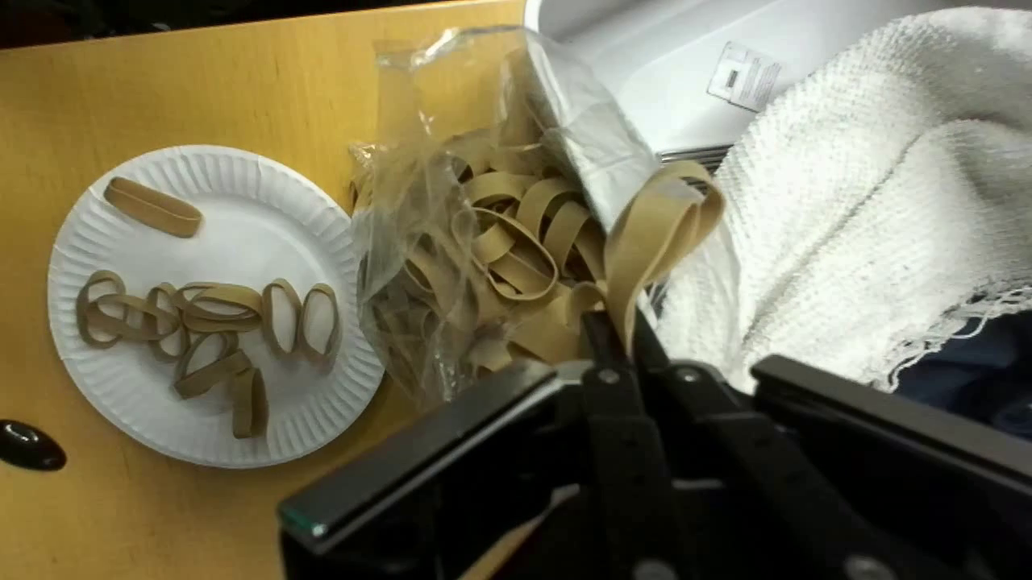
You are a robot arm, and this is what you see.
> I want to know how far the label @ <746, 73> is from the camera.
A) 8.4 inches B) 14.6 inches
B
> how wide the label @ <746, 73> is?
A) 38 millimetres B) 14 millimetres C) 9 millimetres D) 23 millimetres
A
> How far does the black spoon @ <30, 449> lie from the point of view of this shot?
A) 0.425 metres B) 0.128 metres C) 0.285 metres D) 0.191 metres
A
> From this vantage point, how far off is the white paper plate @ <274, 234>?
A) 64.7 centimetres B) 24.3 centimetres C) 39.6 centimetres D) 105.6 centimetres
C
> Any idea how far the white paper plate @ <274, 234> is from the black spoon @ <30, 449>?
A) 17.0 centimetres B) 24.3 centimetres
B
